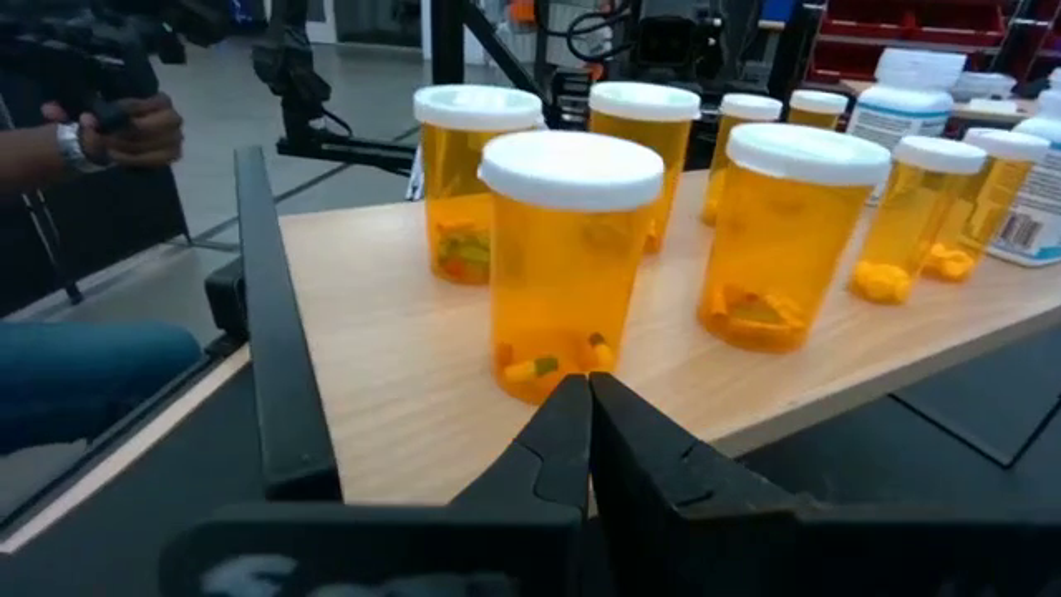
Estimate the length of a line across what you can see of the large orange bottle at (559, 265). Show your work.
Actual size: about 3.8 cm
Edge pixels: (491, 270), (640, 260)
Size in pixels = sqrt((640 - 491)^2 + (270 - 260)^2) = 149 px
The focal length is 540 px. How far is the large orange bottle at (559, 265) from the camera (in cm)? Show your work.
Distance from the camera = focal length * actual size / size in pixels = 540 * 3.8 / 149 = 13.8 cm
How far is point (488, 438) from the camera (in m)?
0.14
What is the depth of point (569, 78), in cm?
46.9
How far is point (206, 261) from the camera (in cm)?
232.4
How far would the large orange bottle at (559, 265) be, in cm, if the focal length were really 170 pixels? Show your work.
Distance from the camera = focal length * actual size / size in pixels = 170 * 3.8 / 149 = 4.3 cm
